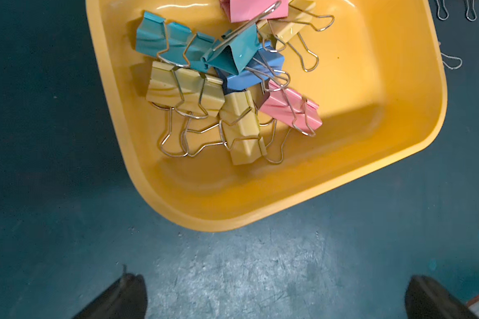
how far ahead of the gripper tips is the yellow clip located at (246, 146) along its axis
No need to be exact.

12 centimetres.

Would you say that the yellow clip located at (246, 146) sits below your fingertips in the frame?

No.

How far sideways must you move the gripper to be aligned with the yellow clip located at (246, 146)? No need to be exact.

Left 2 centimetres.

